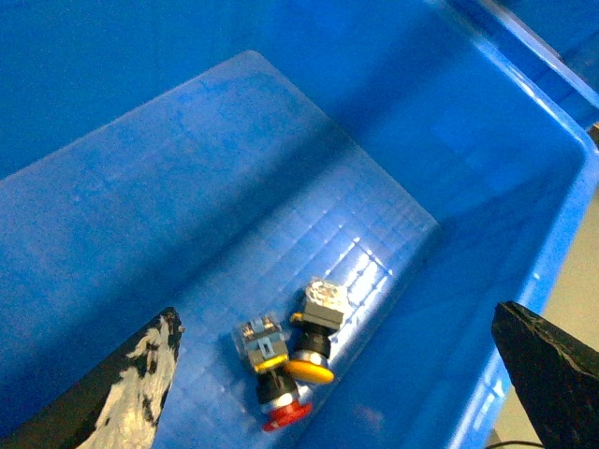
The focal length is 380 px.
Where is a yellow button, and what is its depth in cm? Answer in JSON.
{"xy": [302, 369], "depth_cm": 26.9}
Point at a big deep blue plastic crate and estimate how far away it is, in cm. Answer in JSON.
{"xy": [375, 153], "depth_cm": 40.4}
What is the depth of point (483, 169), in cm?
33.3
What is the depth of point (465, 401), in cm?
16.5
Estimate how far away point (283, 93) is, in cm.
40.4
